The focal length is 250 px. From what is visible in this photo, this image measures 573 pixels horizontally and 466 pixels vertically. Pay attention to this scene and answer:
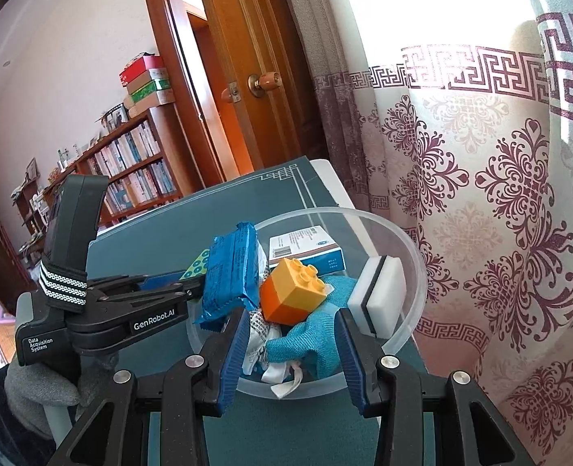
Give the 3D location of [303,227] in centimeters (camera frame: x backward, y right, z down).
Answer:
(-30.9, 2.1, -0.7)

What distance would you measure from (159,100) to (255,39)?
2.625 feet

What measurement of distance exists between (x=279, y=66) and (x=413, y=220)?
0.629 metres

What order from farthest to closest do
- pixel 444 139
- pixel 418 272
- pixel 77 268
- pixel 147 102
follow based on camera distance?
1. pixel 147 102
2. pixel 444 139
3. pixel 418 272
4. pixel 77 268

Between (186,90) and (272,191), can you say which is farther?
(186,90)

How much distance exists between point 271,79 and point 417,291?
601 millimetres

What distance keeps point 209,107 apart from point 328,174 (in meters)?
1.259

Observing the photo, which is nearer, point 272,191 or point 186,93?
point 272,191

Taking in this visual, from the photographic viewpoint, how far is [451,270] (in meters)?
0.283

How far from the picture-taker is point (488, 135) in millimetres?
176

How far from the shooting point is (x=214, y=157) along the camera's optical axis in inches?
55.83

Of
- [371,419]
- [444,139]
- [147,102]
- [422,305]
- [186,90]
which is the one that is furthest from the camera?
[186,90]

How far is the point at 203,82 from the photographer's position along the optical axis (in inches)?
51.71

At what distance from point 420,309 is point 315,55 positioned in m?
0.852

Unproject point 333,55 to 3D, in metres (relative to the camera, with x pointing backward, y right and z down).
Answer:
(-0.655, 0.148, -0.580)

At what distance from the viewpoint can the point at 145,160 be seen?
4.151 ft

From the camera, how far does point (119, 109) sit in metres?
1.177

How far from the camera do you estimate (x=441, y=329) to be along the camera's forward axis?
0.346 metres

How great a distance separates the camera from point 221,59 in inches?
20.26

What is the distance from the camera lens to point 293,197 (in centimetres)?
42.9

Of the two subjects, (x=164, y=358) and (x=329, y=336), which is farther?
(x=164, y=358)

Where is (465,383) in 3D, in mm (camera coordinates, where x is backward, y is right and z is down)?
(-54, 58, 47)

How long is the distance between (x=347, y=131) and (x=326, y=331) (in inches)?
30.95
